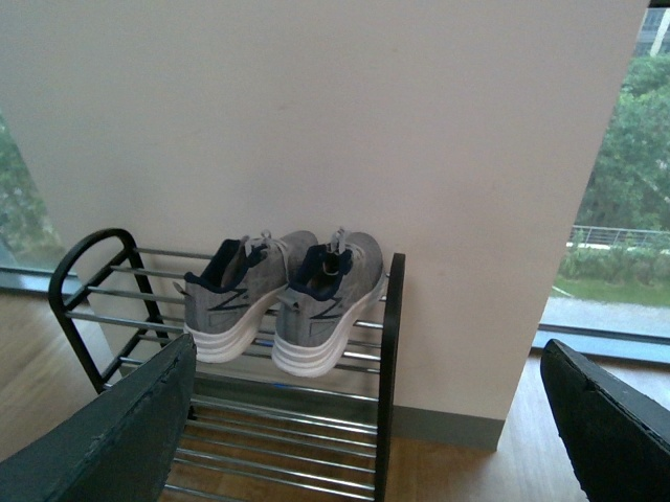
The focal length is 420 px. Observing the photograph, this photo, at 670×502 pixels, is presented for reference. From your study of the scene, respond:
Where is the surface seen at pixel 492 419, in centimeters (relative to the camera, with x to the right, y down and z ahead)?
(33.6, 35.0, 88.5)

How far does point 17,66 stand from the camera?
59.9 cm

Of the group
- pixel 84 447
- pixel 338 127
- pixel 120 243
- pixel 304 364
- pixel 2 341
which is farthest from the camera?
pixel 2 341

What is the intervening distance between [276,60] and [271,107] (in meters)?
0.061

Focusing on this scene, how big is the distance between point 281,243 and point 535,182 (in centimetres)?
35.0

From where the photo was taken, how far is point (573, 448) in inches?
3.47

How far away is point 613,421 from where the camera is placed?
0.076m

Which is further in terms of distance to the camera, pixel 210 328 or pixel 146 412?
pixel 210 328

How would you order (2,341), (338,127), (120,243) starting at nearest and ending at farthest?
(338,127) < (120,243) < (2,341)

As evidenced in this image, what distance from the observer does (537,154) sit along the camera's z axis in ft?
1.764

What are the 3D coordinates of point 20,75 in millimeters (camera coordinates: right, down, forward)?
(-462, -265, 607)

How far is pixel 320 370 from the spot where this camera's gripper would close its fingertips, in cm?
38.0

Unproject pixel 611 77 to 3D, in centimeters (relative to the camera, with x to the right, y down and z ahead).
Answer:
(31.7, -20.5, 47.4)

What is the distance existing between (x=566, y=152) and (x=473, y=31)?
0.637 ft

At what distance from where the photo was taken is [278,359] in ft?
1.577

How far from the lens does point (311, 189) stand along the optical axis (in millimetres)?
622

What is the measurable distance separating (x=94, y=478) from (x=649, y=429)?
0.090 metres

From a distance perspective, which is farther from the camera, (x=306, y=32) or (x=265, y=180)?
(x=265, y=180)

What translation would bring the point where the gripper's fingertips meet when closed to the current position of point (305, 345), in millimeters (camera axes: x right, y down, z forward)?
(-41, 75, 352)

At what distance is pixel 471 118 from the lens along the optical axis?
0.526 metres

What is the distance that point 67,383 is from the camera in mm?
1167

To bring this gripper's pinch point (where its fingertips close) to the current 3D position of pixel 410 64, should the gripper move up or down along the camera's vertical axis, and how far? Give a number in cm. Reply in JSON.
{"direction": "up", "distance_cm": 25.5}

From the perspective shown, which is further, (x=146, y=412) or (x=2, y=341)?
(x=2, y=341)

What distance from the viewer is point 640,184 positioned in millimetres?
934

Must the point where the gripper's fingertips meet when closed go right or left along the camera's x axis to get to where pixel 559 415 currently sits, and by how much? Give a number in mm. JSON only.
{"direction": "right", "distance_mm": 42}

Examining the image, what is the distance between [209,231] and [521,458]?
2.735ft

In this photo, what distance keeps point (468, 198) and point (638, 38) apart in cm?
25.1
